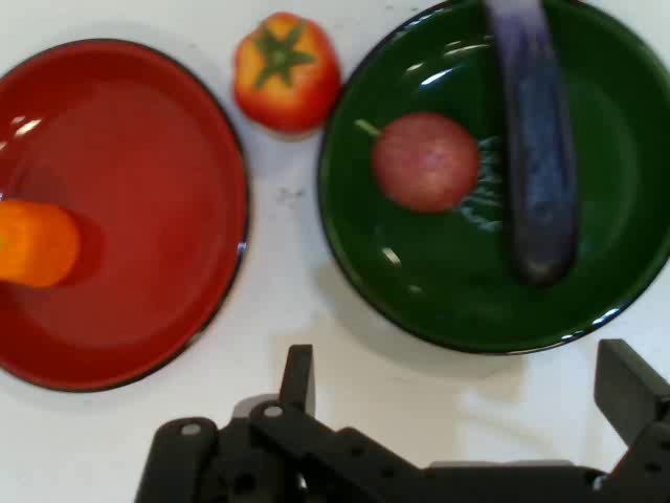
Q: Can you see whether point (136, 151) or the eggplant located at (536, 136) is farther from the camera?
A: Point (136, 151)
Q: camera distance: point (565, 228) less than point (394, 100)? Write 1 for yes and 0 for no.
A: 1
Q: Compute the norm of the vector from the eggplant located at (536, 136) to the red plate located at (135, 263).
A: 0.292 meters
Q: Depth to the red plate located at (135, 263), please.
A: 0.467 meters
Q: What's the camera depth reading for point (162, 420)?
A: 0.455 meters
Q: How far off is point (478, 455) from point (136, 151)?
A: 0.323 meters
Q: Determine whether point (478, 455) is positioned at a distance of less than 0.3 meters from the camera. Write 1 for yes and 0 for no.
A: 0
